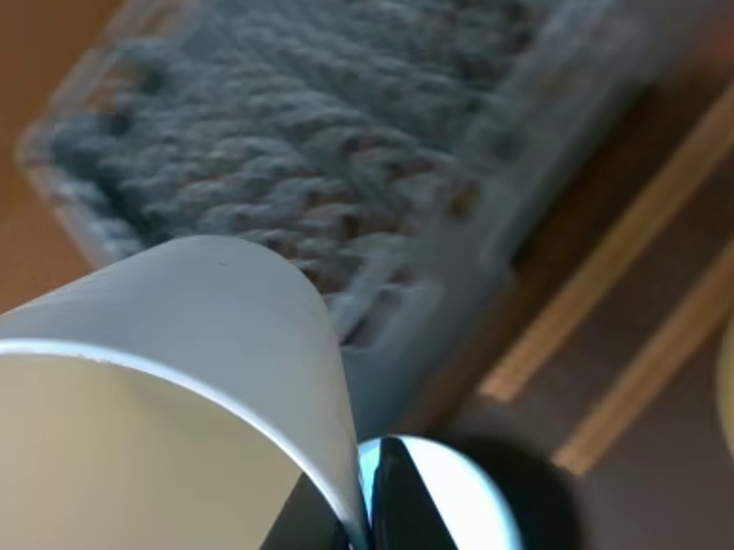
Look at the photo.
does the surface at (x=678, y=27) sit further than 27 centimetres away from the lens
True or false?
true
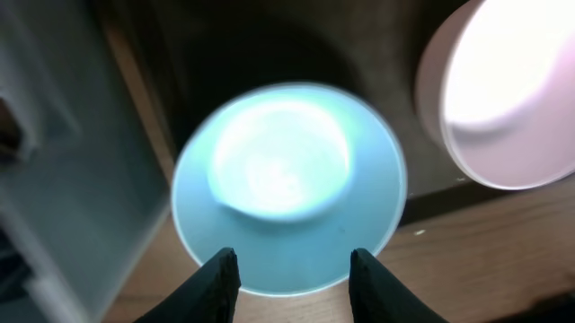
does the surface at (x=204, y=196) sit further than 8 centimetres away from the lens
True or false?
true
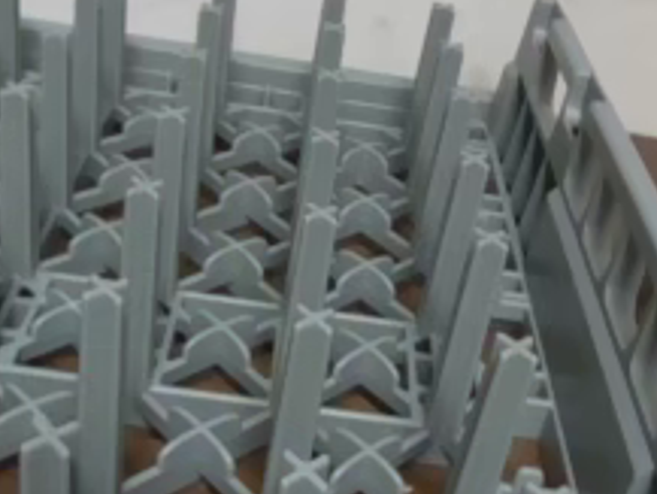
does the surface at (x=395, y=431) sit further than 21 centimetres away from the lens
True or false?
true
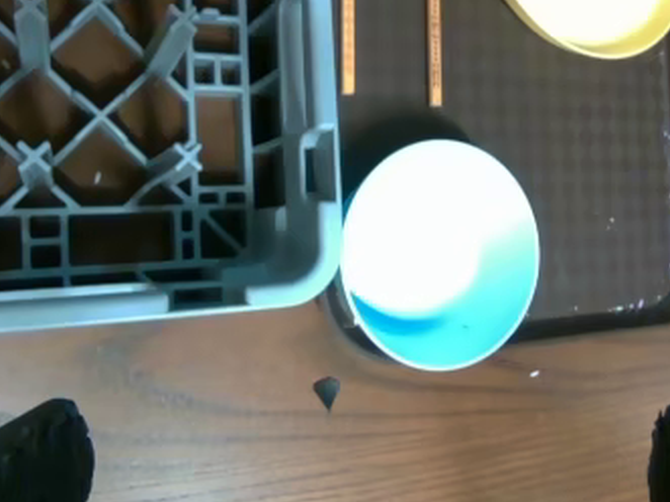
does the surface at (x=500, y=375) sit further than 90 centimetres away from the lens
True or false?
false
